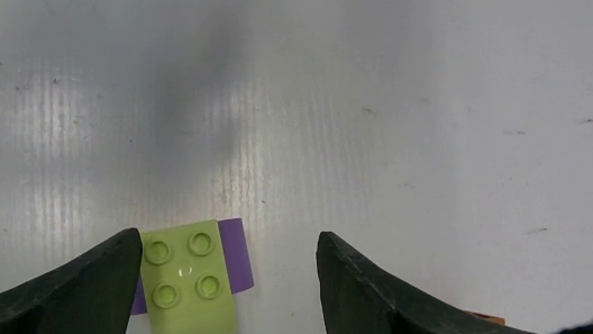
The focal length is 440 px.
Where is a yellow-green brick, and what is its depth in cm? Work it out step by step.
Position in the image: (184, 277)
Edges: (145, 294), (228, 277)
Size in pixels = sqrt((228 - 145)^2 + (294 - 277)^2) = 85 px
Actual size ≈ 3.0 cm
Depth = focal length * actual size / size in pixels = 440 * 3.0 / 85 = 15.5 cm
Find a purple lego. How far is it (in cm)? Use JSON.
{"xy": [239, 271], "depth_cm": 18.9}
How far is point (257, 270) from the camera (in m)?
0.242
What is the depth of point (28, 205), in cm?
22.9
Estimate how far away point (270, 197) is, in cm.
24.9
